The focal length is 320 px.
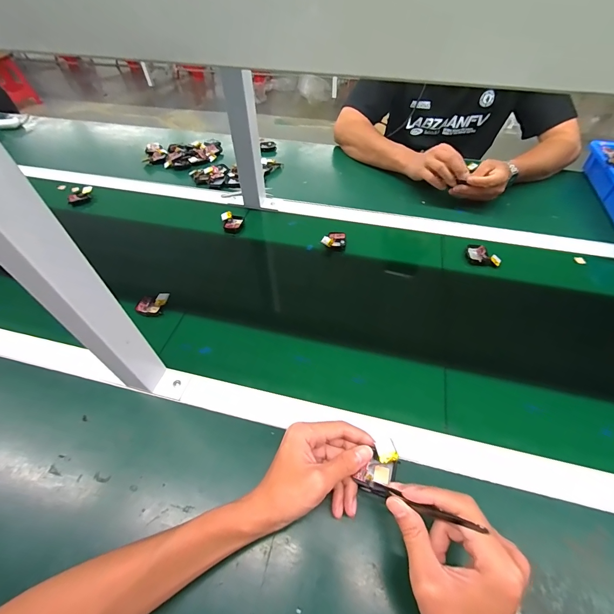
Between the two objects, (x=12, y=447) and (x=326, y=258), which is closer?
(x=12, y=447)

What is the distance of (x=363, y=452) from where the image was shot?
0.322 meters

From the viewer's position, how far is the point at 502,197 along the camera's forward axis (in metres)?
0.711

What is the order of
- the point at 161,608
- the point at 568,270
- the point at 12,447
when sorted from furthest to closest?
the point at 568,270 > the point at 12,447 > the point at 161,608

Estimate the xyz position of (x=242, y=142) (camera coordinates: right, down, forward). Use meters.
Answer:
(-0.118, -0.302, 0.581)

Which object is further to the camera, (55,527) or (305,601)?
(55,527)

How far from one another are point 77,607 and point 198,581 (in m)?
0.099

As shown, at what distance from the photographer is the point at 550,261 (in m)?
0.571

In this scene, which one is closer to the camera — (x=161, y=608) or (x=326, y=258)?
(x=161, y=608)

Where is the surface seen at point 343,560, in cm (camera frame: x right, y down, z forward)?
(3.7, 25.5, 31.9)

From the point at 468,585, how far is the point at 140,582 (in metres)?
0.263

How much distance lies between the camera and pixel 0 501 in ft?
1.140

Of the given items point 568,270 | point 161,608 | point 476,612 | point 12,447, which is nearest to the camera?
point 476,612

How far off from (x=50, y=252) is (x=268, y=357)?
1.041 ft

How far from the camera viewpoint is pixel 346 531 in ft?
1.111

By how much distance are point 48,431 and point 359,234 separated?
1.892 feet

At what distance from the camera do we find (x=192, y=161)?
79.6 cm

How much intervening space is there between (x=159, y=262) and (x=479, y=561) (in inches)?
28.75

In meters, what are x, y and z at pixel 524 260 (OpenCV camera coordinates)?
(0.393, -0.083, 0.573)

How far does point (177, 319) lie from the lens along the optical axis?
1.673 ft

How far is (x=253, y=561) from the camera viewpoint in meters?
0.318

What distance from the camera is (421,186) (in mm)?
729

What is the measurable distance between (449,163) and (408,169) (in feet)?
0.344
